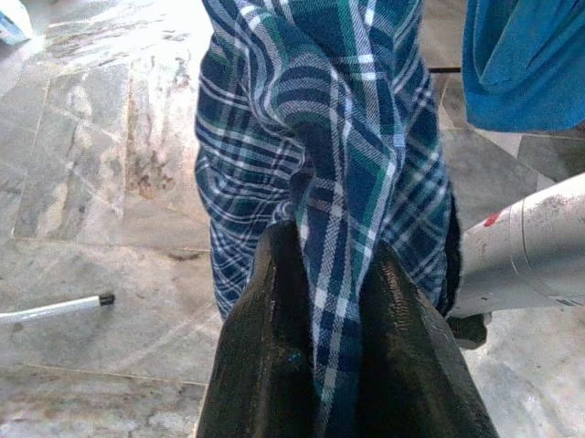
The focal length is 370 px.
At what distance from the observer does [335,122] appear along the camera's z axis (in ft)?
0.21

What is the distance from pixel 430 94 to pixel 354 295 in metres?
0.08

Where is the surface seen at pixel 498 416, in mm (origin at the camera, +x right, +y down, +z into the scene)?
(381, 380, 713)

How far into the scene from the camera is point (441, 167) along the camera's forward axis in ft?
0.38

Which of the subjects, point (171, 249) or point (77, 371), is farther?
point (171, 249)

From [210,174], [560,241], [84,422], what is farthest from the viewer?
[84,422]

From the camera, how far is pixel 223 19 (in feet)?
0.29

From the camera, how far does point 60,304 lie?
2.630ft

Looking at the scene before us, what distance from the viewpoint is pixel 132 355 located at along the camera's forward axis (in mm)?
797

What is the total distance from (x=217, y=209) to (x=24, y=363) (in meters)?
0.92

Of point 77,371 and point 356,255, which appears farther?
point 77,371

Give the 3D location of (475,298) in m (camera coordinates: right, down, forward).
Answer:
(0.168, 0.077, 0.354)

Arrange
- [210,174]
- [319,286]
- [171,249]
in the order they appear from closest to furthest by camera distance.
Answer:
[319,286] → [210,174] → [171,249]

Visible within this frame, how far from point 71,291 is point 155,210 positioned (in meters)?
0.27

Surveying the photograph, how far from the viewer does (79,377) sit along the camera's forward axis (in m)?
0.78

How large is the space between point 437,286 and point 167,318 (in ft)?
2.65

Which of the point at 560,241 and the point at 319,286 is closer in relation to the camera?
the point at 319,286

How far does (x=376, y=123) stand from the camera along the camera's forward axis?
6.9 centimetres

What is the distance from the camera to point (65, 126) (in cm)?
118.8

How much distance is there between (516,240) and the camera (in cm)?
29.0

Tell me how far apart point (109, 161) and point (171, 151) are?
0.601 feet

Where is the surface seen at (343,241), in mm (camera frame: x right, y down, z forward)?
(7, 4, 62)

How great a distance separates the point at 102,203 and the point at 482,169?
102.7cm
